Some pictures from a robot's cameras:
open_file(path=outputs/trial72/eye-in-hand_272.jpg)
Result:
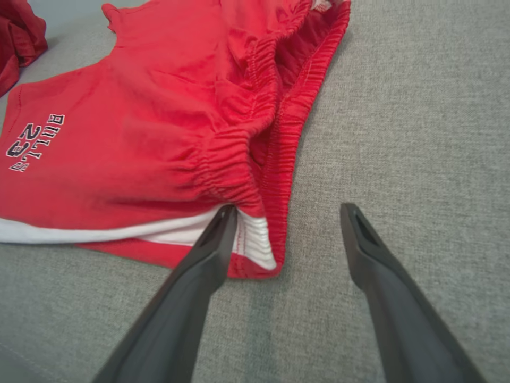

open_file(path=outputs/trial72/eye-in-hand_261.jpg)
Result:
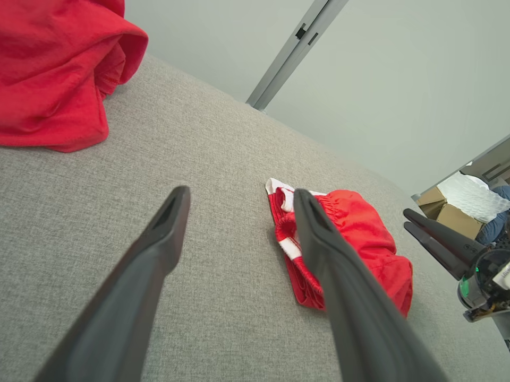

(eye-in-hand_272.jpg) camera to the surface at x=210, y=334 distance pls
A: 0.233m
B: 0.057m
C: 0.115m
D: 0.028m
C
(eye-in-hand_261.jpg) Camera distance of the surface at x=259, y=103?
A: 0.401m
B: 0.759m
B
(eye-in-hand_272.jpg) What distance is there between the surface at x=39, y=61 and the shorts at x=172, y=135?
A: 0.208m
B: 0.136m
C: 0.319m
C
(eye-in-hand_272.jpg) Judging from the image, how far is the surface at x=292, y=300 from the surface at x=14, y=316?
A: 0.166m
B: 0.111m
A
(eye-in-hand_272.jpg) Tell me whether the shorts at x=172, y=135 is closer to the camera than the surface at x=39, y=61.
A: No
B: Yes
B
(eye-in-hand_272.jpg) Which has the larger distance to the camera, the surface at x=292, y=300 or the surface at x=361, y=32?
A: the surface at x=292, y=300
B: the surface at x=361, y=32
B
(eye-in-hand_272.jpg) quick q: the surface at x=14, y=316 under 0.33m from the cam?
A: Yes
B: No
A
